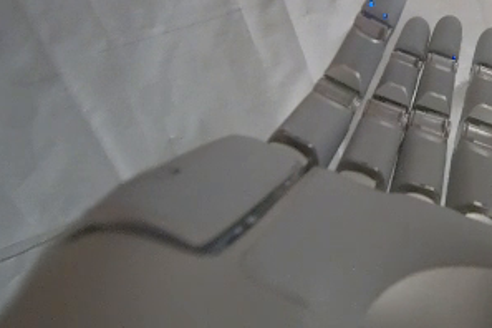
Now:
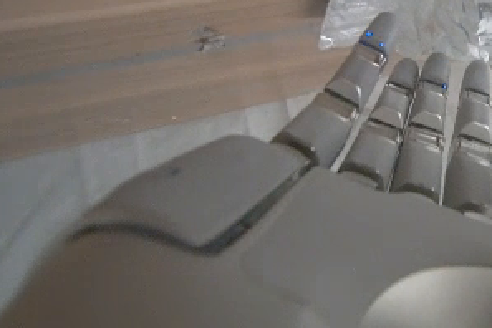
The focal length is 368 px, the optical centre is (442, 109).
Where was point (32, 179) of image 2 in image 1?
[57, 89]
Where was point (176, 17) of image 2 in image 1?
out of view
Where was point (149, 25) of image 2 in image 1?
out of view
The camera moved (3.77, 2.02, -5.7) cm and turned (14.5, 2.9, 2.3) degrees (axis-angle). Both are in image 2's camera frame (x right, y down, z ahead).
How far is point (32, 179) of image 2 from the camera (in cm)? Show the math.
In image 1: (57, 89)
Lens distortion: small
With the camera's turn undone = (57, 89) rotated by (-14.5, -2.9, -2.3) degrees = (7, 202)
Disparity in x = 7 - 32 = -25 px
Pixels from centre = 7 - 442 = -435 px
Depth = (focal length * move right - pixels from centre * move ahead) / disparity = (368 * 3.77 - (-435) * (-5.7)) / (-25) = (1387.36 - 2479.5) / (-25) = -1092.14 / (-25) = 43.7 cm
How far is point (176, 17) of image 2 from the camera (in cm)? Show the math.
In image 1: out of view, so can't triangulate
Depth by eye ≈ 38.4 cm
